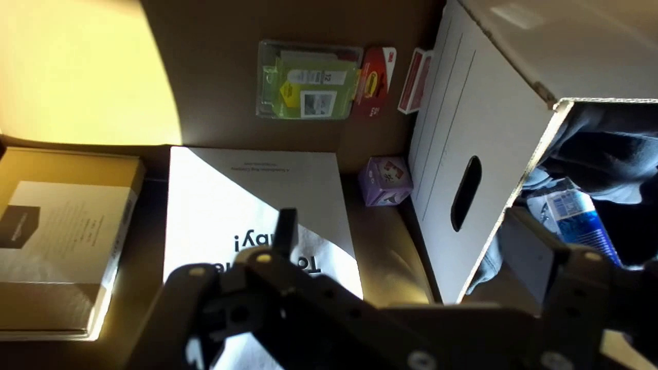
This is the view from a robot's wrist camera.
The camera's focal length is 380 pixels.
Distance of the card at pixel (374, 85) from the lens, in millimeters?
486 mm

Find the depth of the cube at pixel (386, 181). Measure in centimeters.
55.6 cm

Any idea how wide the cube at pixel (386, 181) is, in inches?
3.2 in

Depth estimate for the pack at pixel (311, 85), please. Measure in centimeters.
45.8 cm

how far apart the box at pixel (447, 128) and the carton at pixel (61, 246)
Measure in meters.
0.450 m

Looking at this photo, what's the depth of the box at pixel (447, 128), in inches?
16.6 in

